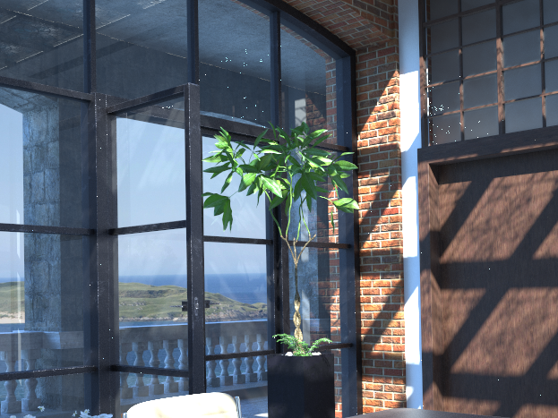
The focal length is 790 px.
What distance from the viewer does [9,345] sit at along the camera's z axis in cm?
433

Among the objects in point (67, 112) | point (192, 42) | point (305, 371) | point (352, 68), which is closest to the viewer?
point (67, 112)

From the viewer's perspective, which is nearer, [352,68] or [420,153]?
[420,153]

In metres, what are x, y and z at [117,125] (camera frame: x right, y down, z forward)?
(-0.99, -0.51, 4.88)

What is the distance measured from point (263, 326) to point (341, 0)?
2541mm

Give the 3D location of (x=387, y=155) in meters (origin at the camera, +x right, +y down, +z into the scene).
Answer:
(0.89, -0.44, 6.64)

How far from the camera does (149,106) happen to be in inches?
185

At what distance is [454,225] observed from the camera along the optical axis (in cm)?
630

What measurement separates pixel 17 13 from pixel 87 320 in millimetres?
1827

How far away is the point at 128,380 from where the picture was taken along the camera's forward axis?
466 centimetres

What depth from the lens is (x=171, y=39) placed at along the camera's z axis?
547 centimetres

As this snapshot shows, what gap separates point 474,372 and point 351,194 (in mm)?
1773

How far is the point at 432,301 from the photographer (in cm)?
623

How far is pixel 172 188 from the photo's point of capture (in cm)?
451

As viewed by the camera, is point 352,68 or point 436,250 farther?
point 352,68

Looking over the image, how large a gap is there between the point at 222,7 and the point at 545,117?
2.43 m

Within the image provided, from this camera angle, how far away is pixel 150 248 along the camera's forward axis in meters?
4.60

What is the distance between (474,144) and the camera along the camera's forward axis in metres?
6.09

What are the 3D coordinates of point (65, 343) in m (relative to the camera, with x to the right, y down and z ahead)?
(-1.26, 0.79, 4.61)

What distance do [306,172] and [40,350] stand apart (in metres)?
2.20

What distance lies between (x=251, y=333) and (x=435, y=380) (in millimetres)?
1542

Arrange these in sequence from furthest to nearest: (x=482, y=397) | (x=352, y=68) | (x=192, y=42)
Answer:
(x=352, y=68), (x=482, y=397), (x=192, y=42)

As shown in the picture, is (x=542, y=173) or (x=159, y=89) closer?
(x=159, y=89)
